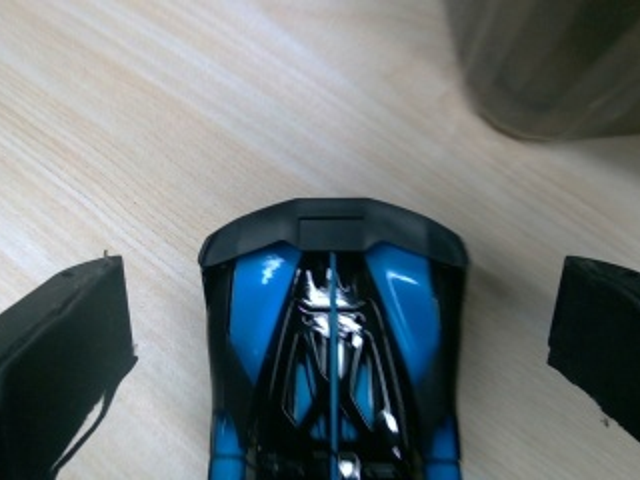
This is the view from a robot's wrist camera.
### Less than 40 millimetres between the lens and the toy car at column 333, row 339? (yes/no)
No.

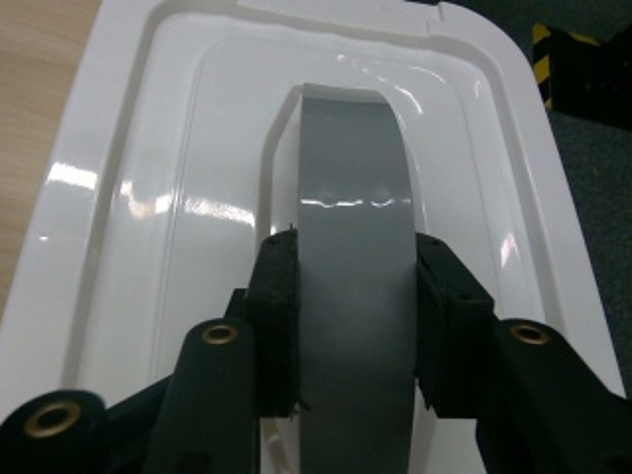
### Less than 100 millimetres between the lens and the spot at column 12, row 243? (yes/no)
No.

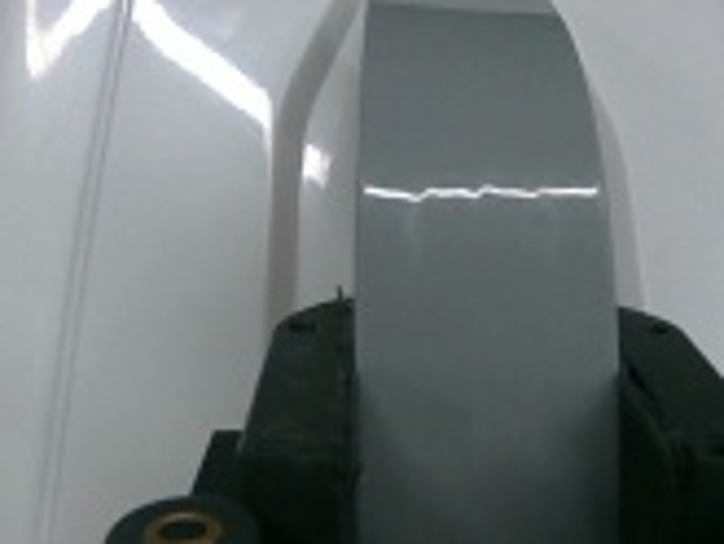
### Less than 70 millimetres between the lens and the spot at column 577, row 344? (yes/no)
No.

